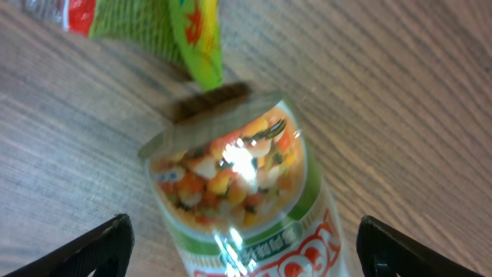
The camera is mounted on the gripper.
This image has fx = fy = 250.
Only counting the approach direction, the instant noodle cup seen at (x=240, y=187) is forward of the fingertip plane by 0.2 in.
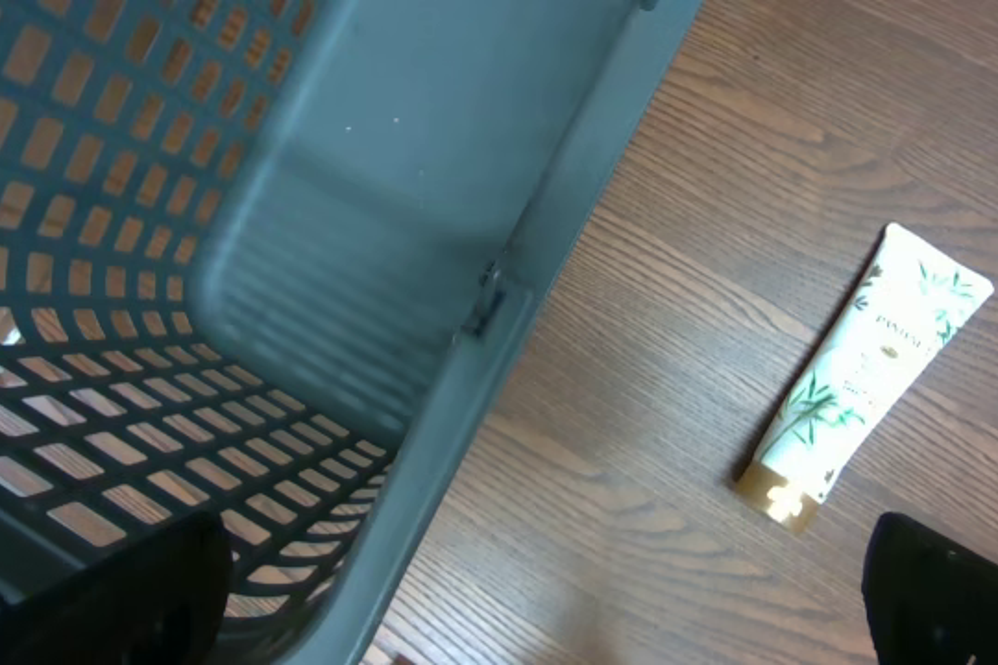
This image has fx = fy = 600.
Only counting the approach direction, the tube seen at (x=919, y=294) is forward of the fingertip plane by 11.5 in.
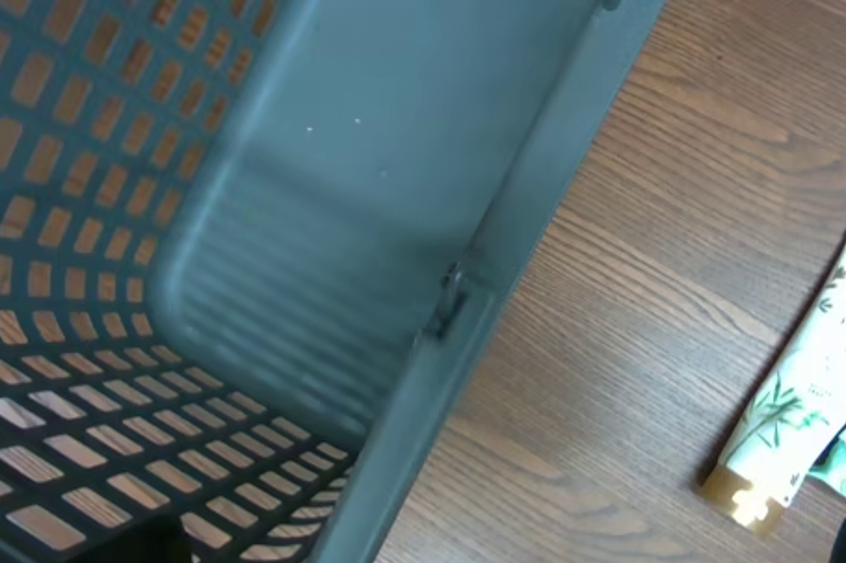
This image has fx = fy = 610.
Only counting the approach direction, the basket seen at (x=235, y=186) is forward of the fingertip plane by 15.6 in.
